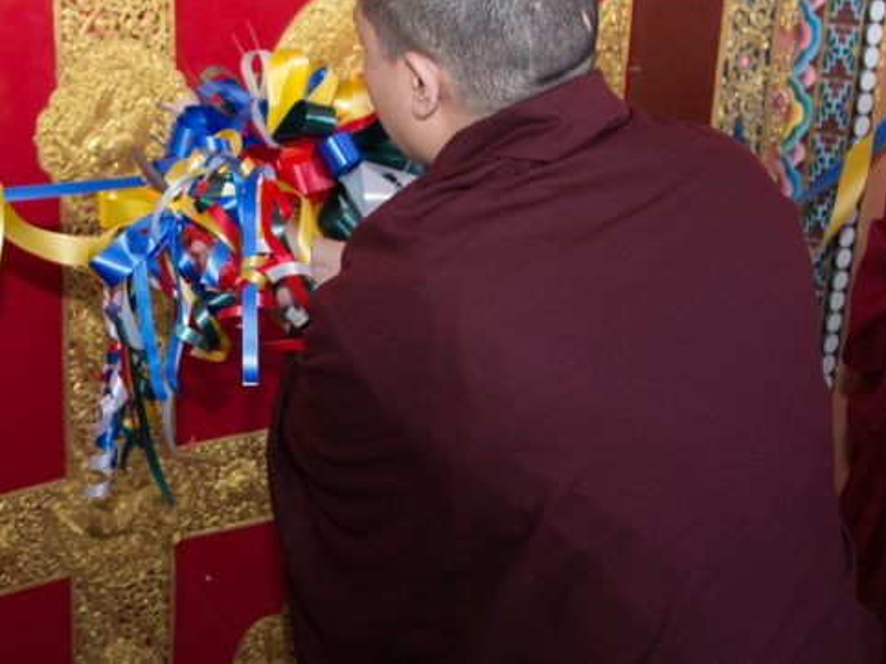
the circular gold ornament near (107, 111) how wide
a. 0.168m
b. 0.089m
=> a.
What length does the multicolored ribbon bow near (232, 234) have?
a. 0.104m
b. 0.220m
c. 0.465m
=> c.
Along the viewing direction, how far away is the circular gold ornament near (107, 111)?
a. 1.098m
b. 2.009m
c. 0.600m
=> b.
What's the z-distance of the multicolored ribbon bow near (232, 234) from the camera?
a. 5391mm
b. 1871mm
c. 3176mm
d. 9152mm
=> b.
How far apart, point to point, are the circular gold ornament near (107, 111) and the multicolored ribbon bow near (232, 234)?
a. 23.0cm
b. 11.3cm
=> a.
